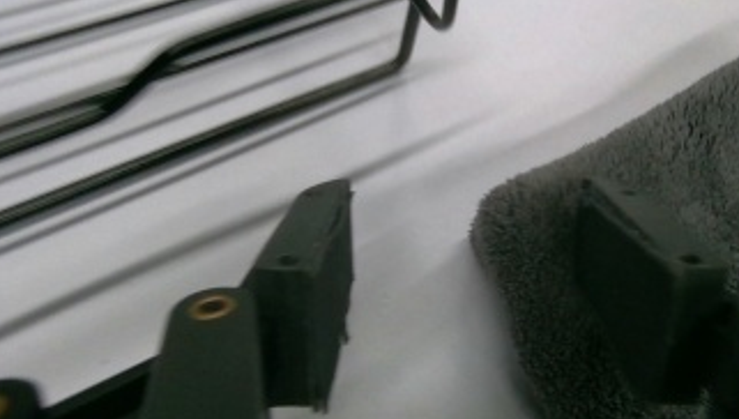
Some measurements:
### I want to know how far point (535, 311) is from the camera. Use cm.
Roughly 9.4cm.

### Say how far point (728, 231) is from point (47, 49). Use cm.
Roughly 18.3cm.

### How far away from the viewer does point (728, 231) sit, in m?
Roughly 0.099m.

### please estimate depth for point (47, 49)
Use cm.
Roughly 15.0cm.

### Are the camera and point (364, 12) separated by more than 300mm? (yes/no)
No.

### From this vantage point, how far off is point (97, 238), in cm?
Roughly 12.9cm.

